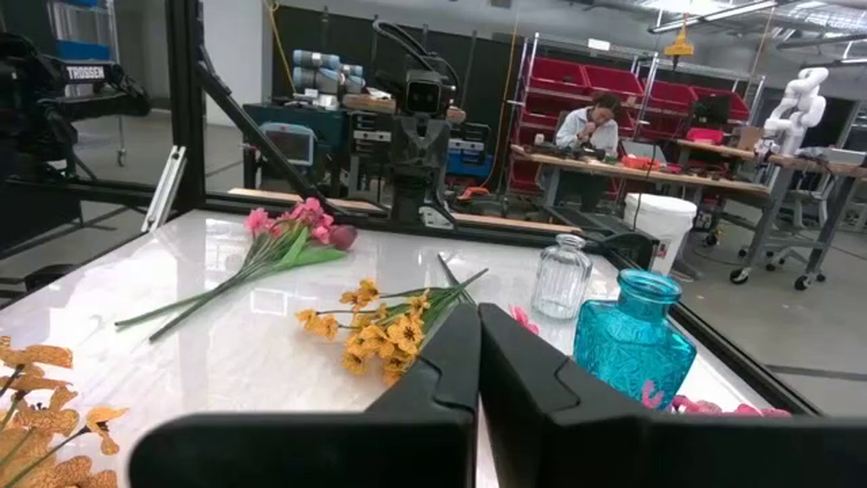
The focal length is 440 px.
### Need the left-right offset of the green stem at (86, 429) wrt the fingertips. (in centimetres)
23.4 to the left

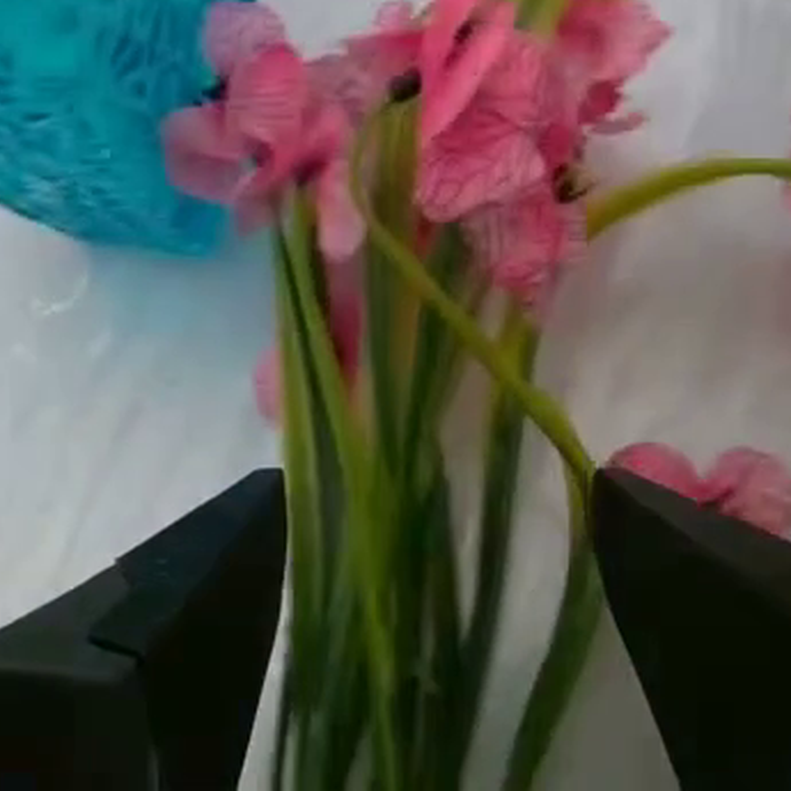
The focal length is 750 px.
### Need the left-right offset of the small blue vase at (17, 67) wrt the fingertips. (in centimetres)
6.5 to the left

